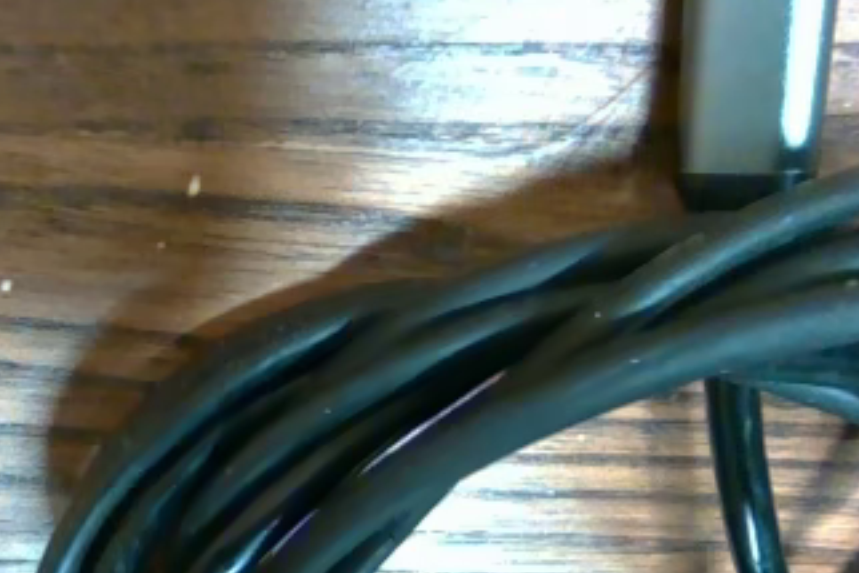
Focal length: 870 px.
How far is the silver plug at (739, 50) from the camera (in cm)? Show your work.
Physical size ≈ 1.1 cm
Opposite edges: (682, 44), (828, 61)
Size in pixels = √((828 − 682)² + (61 − 44)²) = 147 px
Depth = focal length × physical size ÷ size in pixels = 870 × 1.1 ÷ 147 = 6.5 cm
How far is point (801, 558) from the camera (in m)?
0.106
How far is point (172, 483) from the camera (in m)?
0.081
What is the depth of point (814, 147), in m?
0.072
